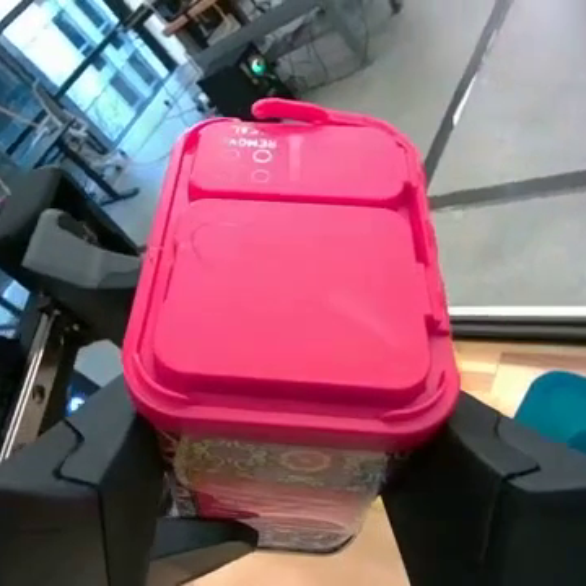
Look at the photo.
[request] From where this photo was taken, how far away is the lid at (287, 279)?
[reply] approx. 8 cm
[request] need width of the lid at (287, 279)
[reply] approx. 5 cm
